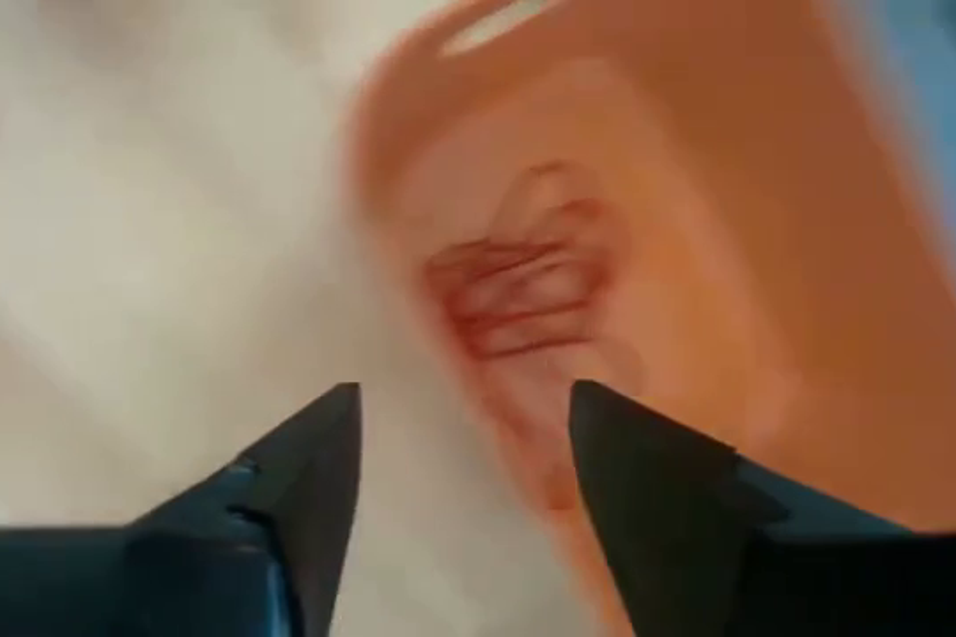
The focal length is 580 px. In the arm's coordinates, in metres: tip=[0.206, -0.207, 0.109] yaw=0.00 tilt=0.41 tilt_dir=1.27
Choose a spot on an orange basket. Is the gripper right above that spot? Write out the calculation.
Orange basket: pixel (643, 214)
Going straight down, the gripper lands at: (392, 374)
Gap right in the picture: about 0.103 m
Gap up in the picture: about 0.066 m
Picture right, in the arm's axes = (cos(yaw), sin(yaw)) = (cos(0.00), sin(0.00)) = (1.000, 0.000)
Picture up, in the arm's axes = (-sin(yaw), cos(yaw)) = (0.000, 1.000)
Move = gap right * picture right + gap up * picture up = 0.103 * (1.000, 0.000) + 0.066 * (0.000, 1.000) = (0.103, 0.066) m
New position = tip + move = (0.206, -0.207) + (0.103, 0.066) = (0.309, -0.141) m
Distance to move = sqrt(0.103^2 + 0.066^2) = 0.122 m
Lined up (within 0.02 m)? 0.122 >= 0.02, so no
